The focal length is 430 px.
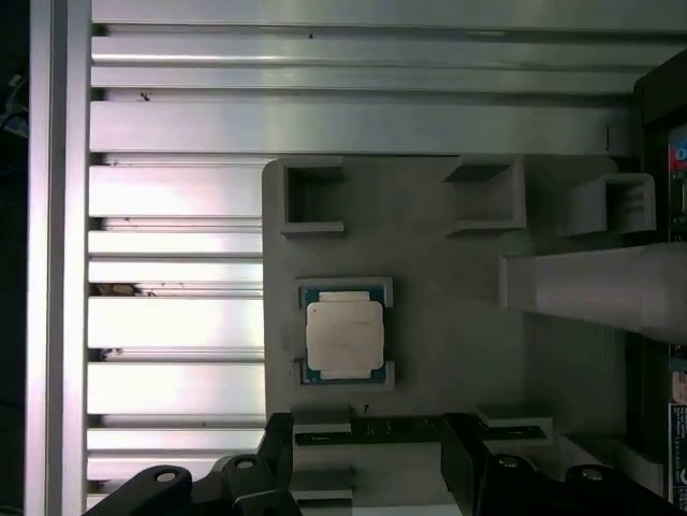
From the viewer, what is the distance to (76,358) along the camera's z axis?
25.3cm

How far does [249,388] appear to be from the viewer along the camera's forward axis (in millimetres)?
256

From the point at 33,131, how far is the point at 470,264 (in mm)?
275

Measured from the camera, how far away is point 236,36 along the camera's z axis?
0.259 metres

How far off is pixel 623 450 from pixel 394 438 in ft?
0.424

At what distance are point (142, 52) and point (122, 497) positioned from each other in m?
0.254

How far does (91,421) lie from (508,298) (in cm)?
26.0

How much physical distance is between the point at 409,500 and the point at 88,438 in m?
0.197

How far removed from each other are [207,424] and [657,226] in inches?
11.49

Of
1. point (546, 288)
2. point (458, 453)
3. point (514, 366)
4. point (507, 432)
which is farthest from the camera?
point (514, 366)

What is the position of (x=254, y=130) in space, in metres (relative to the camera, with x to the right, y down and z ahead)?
(-0.053, -0.081, 0.258)

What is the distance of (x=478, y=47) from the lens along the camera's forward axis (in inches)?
10.30

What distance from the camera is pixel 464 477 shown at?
0.122m

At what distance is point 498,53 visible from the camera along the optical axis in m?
0.262

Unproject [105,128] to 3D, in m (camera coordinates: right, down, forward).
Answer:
(-0.144, -0.083, 0.257)

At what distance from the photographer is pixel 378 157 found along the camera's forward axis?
0.851 feet

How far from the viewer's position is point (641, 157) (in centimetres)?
24.9

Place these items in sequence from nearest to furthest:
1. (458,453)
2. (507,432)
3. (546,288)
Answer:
(458,453) → (546,288) → (507,432)

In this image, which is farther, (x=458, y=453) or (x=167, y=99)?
(x=167, y=99)

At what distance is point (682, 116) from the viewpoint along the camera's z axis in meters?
0.228

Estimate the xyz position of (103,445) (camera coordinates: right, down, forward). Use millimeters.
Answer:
(-144, 110, 255)

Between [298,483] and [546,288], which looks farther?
[298,483]

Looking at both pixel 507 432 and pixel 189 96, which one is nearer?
pixel 507 432
